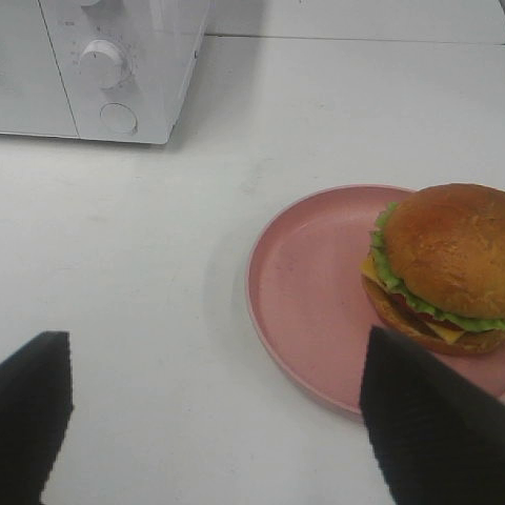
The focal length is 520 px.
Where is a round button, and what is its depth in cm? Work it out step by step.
Position in the image: (118, 116)
Edges: (101, 109), (137, 127)
Size in pixels = sqrt((137 - 101)**2 + (127 - 109)**2) = 40 px
Physical size ~ 3.7 cm
Depth = focal length * physical size / size in pixels = 520 * 3.7 / 40 = 48.1 cm
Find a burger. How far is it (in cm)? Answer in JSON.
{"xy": [458, 265], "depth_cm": 32.5}
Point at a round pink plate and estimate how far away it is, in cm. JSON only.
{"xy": [312, 312], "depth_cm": 40.8}
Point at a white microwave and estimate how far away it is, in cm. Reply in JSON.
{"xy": [76, 68], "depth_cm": 47.8}
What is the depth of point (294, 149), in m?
0.542
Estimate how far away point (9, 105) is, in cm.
52.4
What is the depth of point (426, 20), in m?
0.700
